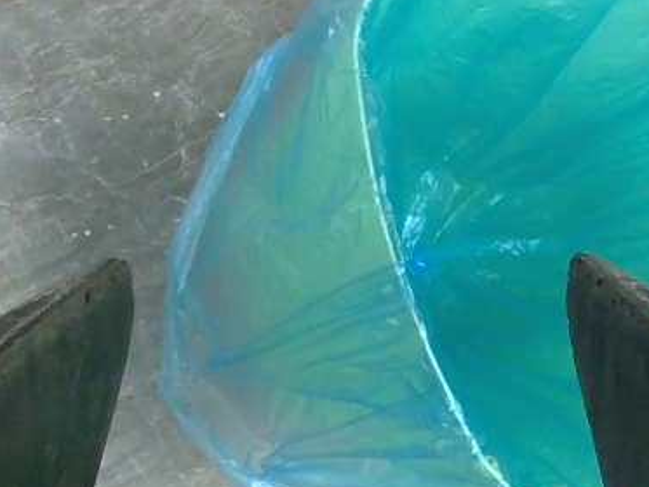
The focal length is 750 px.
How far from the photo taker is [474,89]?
1.276 feet

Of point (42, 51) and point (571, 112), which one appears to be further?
point (42, 51)

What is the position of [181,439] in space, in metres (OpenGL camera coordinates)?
(-0.083, -0.113, -0.453)

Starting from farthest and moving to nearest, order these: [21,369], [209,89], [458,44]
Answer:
[209,89]
[458,44]
[21,369]

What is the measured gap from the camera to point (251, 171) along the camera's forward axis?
0.285 metres

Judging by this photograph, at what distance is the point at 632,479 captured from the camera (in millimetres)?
116

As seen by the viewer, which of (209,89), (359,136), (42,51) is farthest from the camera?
(209,89)

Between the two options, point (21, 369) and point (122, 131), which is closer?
point (21, 369)

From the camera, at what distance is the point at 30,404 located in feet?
0.346

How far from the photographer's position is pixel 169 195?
1.564ft

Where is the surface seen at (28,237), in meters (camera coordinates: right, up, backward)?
(-0.171, 0.004, -0.443)

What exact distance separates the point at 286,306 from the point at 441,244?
23.4cm

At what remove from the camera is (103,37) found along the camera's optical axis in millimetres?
480

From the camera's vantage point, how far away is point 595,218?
40.5 centimetres

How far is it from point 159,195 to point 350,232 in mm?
261

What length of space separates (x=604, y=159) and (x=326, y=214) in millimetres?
210

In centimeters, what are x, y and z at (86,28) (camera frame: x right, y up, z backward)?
(-15.2, 13.8, -47.7)

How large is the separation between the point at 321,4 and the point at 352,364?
0.410 ft

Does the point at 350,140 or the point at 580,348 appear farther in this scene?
the point at 350,140

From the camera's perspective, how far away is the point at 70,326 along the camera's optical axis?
11.9 centimetres

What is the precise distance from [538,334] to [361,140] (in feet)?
0.788

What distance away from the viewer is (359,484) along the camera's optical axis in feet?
0.916

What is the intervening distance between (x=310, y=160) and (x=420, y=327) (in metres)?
0.069
